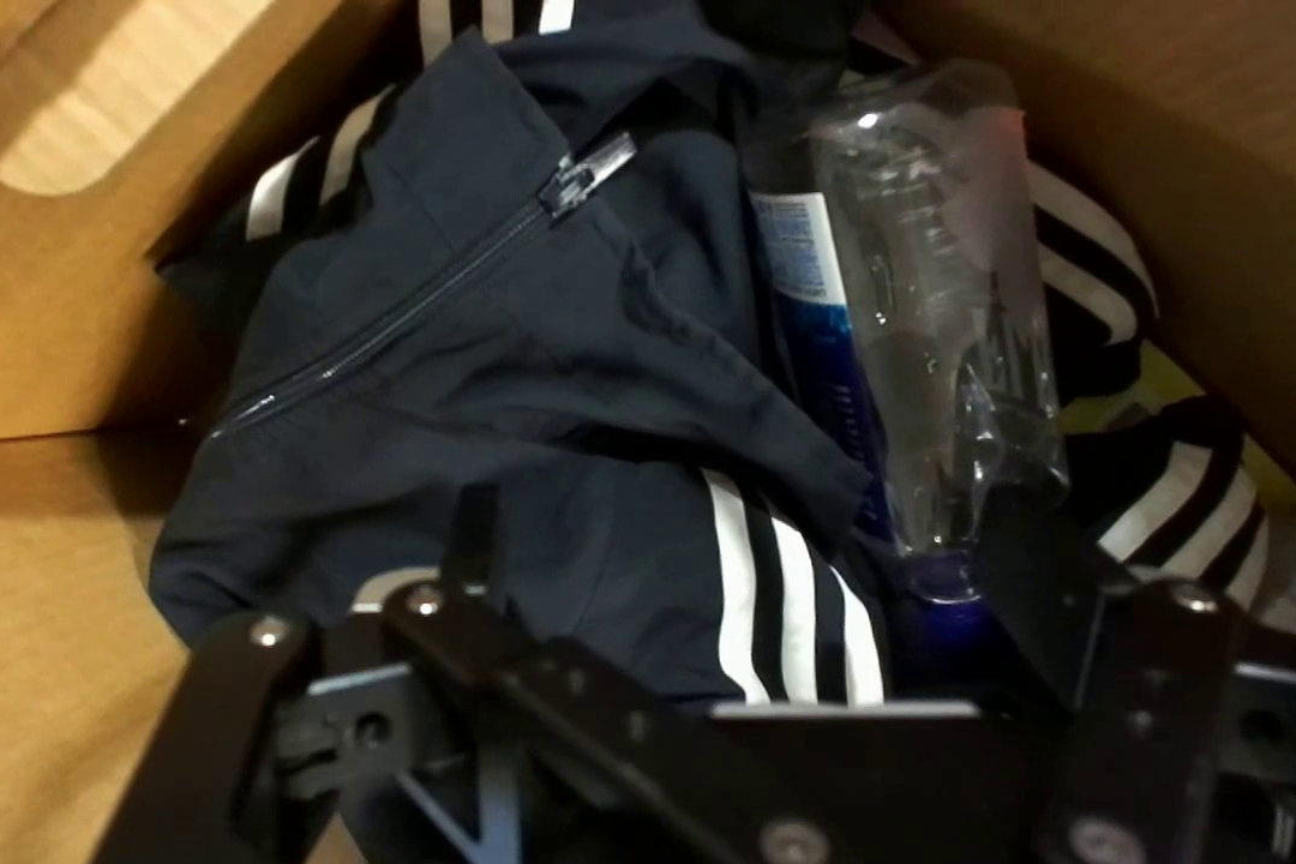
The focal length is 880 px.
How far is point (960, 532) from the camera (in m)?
0.249
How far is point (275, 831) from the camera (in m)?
0.083
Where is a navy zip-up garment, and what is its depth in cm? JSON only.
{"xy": [499, 337], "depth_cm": 24.1}
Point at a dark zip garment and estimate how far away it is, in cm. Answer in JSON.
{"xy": [580, 178], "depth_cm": 22.6}
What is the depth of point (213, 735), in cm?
9.0
